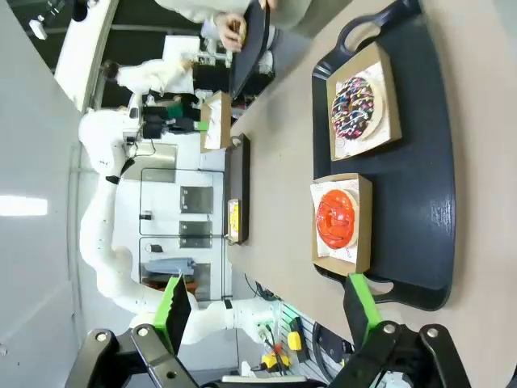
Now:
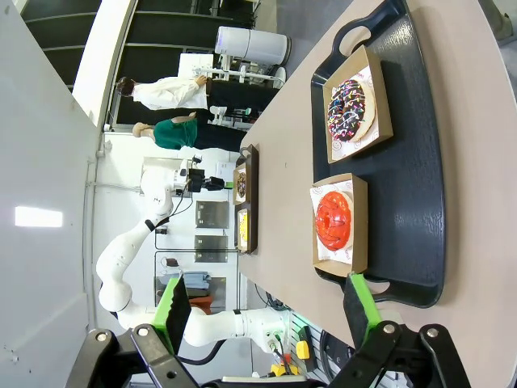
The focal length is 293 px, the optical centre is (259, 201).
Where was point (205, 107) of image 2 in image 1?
[191, 91]
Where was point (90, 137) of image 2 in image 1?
[74, 123]
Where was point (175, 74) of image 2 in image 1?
[160, 57]
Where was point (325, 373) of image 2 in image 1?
[317, 364]
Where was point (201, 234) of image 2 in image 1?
[185, 219]
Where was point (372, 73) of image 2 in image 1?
[383, 72]
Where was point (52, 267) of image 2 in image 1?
[37, 256]
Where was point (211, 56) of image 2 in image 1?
[197, 39]
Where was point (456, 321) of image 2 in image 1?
[461, 322]
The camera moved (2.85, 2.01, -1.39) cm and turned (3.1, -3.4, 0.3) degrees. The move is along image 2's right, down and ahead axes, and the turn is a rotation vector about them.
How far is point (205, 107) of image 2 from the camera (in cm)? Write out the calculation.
In image 1: (191, 91)
Lens distortion: too large to triangulate
Depth ≈ 258.1 cm
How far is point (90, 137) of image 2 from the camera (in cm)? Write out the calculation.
In image 1: (74, 123)
Lens distortion: too large to triangulate
Depth ≈ 390.5 cm
